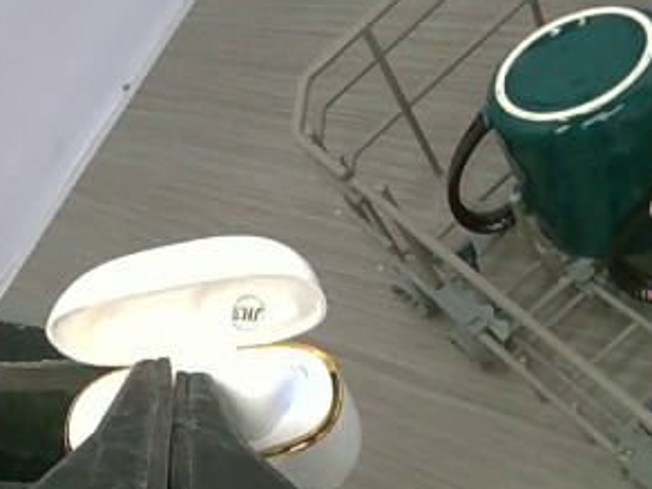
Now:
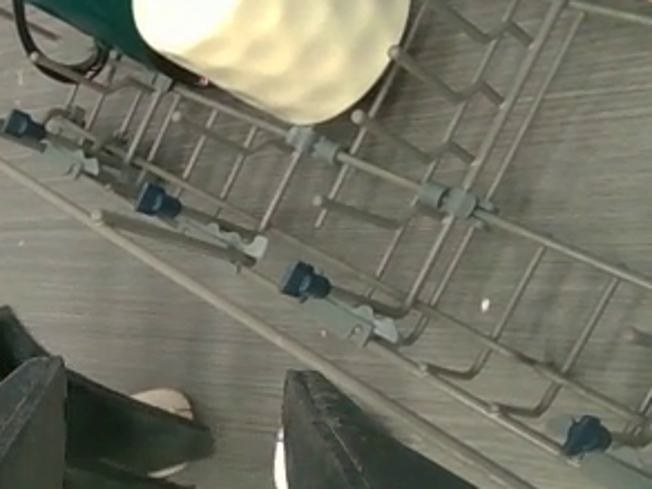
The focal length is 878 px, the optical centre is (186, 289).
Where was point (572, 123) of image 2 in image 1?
out of view
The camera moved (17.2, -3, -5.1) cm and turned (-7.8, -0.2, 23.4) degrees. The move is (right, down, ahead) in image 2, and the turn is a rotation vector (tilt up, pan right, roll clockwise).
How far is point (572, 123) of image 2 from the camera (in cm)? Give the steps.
Same point in image 1: out of view, so can't triangulate
Depth by eye ~ 36.2 cm
